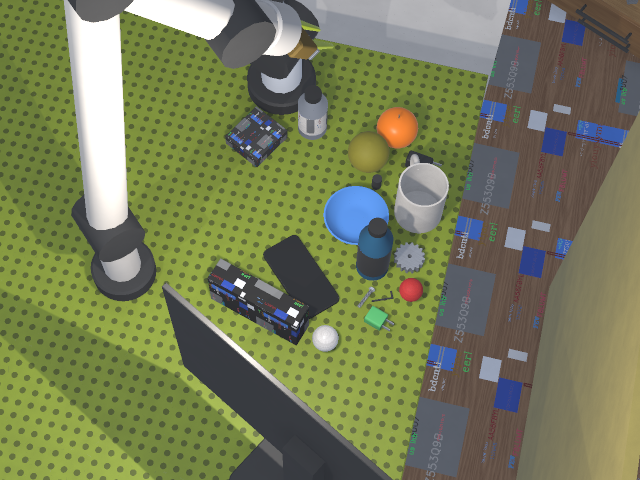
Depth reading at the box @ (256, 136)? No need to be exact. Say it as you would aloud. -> Two hundred four centimetres.
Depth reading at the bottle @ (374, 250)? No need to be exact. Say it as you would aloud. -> One hundred eighty-six centimetres.
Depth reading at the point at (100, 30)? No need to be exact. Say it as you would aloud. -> One hundred thirty-three centimetres.
